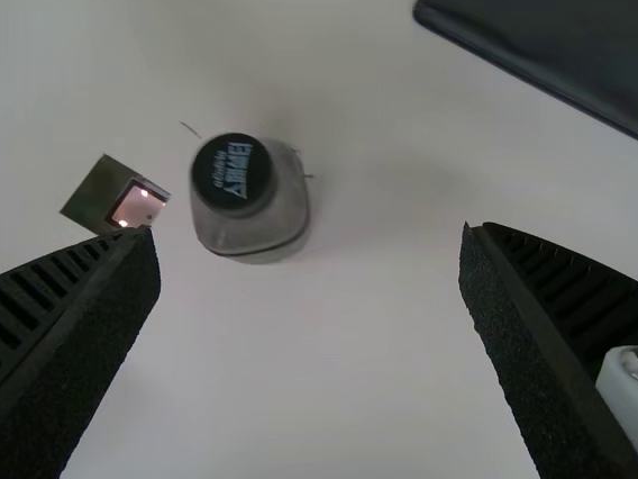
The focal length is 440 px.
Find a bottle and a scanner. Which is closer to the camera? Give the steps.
Bottle: pixel (251, 200), depth ≈ 20.3 cm
Scanner: pixel (118, 198), depth ≈ 36.3 cm
Comparison: 20.3 < 36.3
Closer: bottle
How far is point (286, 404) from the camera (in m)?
0.337
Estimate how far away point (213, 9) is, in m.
0.404
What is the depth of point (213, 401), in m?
0.334
